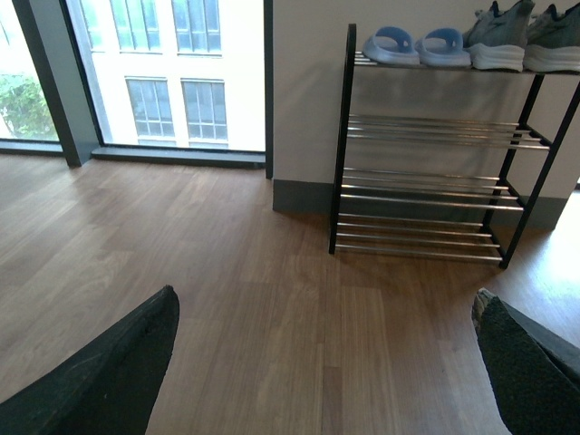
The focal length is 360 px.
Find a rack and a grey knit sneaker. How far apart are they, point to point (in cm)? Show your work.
Rack: pixel (469, 244), depth ~ 102.2 cm
Grey knit sneaker: pixel (494, 43), depth ~ 72.2 cm
Offset in the image plane ~ 43.6 cm
Depth offset = 102.2 - 72.2 = 30.0 cm
Total distance = sqrt(offset in the image plane**2 + depth offset**2) = sqrt(43.6**2 + 30.0**2) = 52.9 cm
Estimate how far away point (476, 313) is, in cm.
9.8
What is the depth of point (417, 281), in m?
0.921
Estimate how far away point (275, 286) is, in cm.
90.4
